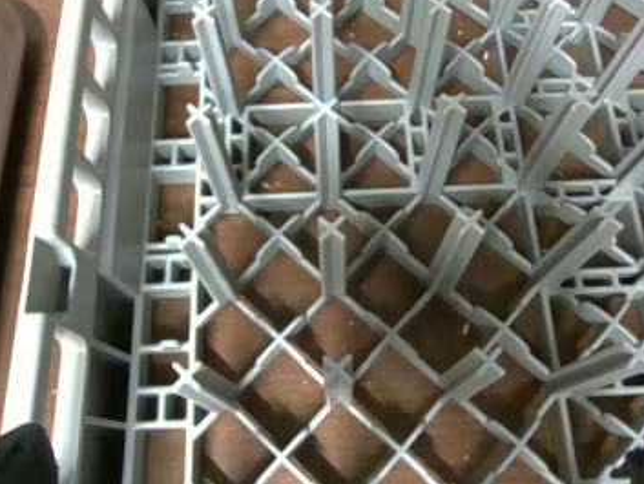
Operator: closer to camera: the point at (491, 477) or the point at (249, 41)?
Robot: The point at (491, 477).
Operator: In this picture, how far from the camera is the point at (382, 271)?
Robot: 31.0 centimetres.
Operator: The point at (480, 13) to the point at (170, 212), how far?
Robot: 21.8 centimetres.
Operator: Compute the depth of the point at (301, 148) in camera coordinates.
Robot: 33.4 centimetres.
